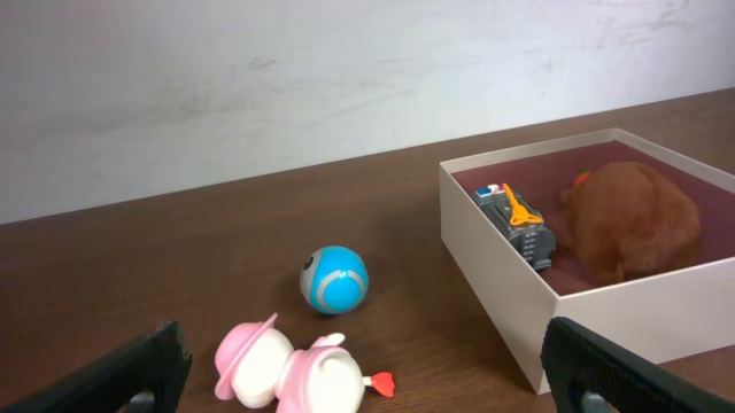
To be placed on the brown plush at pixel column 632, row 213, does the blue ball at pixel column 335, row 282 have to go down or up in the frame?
up
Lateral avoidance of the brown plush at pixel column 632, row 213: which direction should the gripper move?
left
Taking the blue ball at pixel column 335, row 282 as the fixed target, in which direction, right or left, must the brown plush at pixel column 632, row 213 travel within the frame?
left
